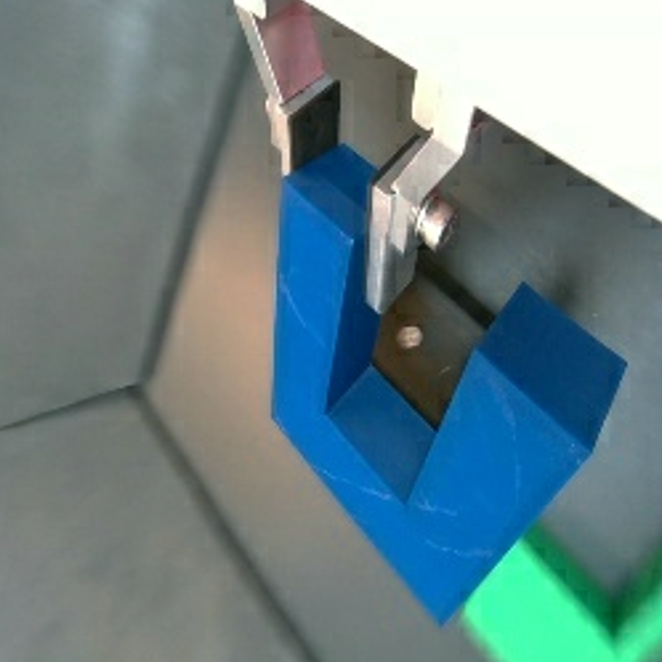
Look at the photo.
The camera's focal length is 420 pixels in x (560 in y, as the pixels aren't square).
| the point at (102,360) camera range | 14.5 inches |
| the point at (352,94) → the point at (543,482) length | 8.6 inches |
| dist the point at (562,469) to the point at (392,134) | 7.7 inches |
